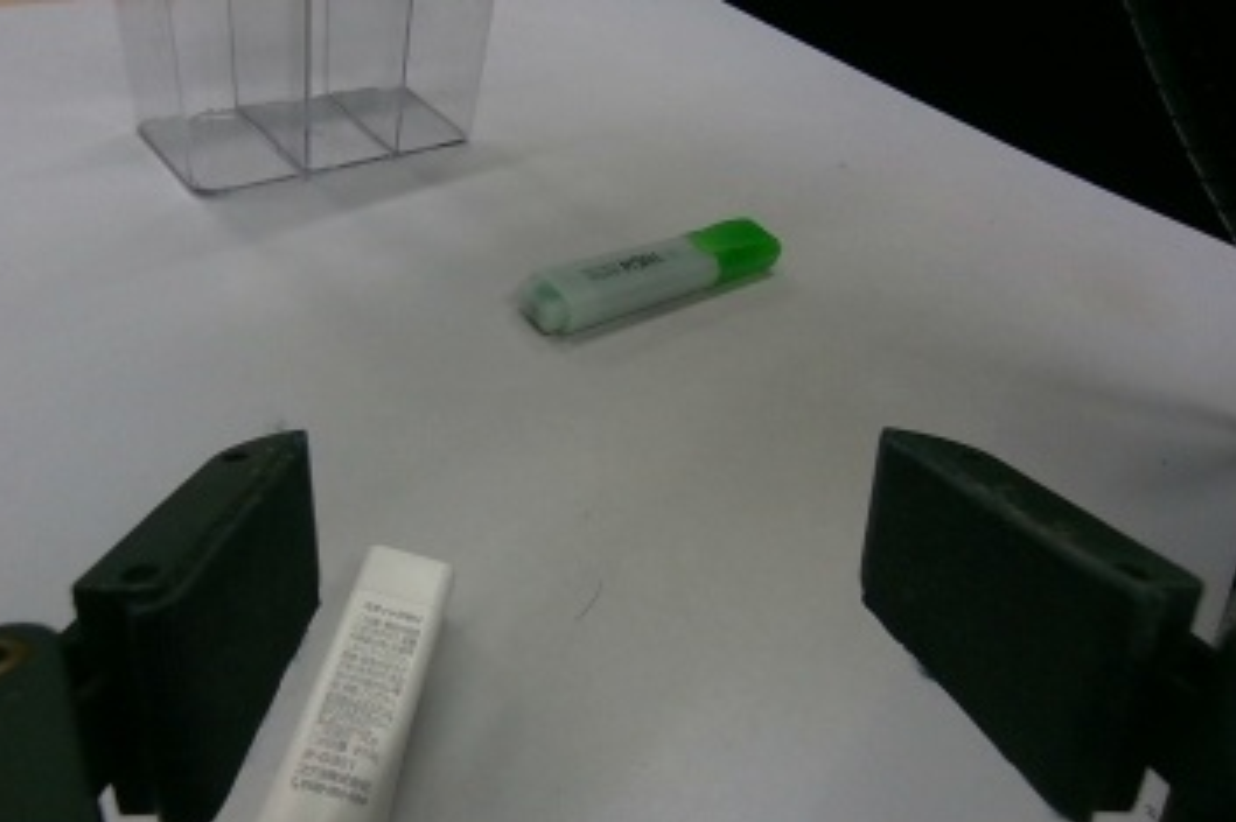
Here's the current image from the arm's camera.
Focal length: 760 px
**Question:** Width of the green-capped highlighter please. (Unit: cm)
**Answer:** about 2.1 cm

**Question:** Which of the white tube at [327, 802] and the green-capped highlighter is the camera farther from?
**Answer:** the green-capped highlighter

